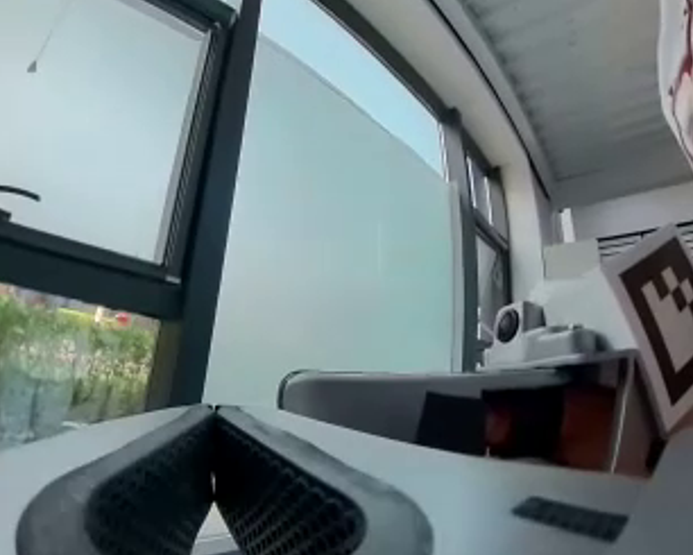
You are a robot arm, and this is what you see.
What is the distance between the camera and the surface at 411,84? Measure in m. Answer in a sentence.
The camera sees the surface at 411,84 at a depth of 1.96 metres.

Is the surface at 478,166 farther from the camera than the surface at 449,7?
Yes

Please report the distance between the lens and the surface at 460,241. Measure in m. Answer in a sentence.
Looking through the camera, the surface at 460,241 is about 2.13 metres away.

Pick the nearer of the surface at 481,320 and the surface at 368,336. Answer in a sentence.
Between the surface at 481,320 and the surface at 368,336, the lens is nearest to the surface at 368,336.

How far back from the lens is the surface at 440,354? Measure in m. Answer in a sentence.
The surface at 440,354 sits 1.88 metres from the camera.

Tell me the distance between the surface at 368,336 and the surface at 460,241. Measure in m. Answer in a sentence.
Measured point to point, the surface at 368,336 and the surface at 460,241 are 1.09 metres apart.

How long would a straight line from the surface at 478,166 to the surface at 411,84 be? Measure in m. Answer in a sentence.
The surface at 478,166 and the surface at 411,84 are 1.25 metres apart.

